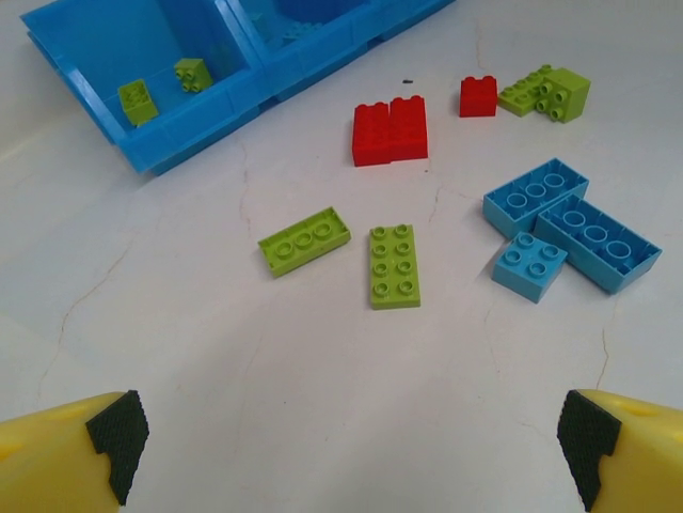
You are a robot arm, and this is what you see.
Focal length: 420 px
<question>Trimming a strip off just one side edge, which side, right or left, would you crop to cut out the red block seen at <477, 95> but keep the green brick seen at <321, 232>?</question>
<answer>Right</answer>
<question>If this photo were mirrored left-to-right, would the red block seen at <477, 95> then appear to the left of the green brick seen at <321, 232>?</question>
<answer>Yes</answer>
